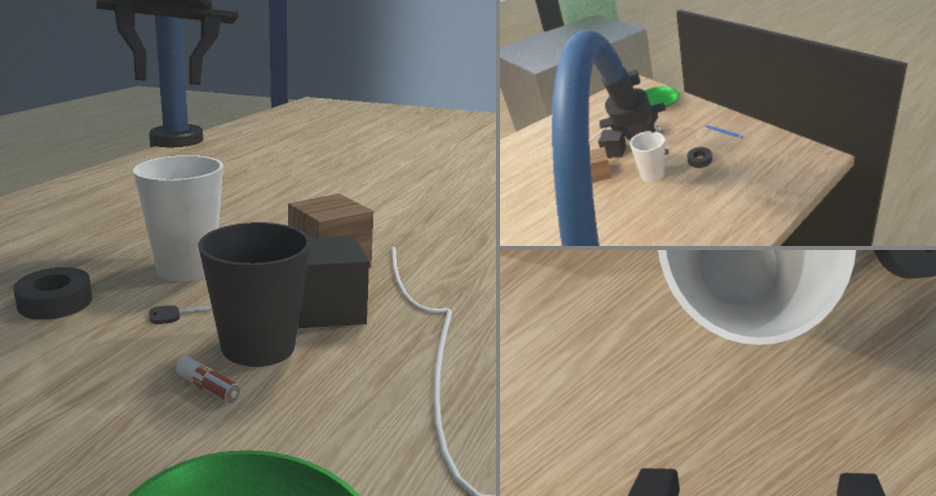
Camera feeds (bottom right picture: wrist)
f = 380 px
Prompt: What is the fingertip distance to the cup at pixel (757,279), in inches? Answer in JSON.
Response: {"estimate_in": 6.9}

